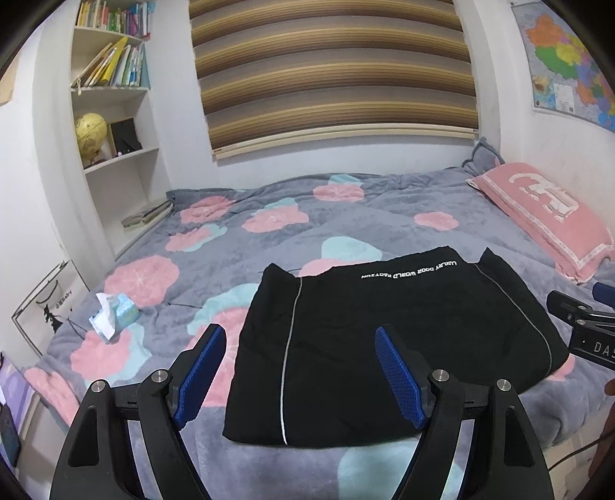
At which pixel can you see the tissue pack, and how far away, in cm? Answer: [113, 315], 42.6 cm
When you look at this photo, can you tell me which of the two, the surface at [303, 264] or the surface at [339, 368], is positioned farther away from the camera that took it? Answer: The surface at [303, 264]
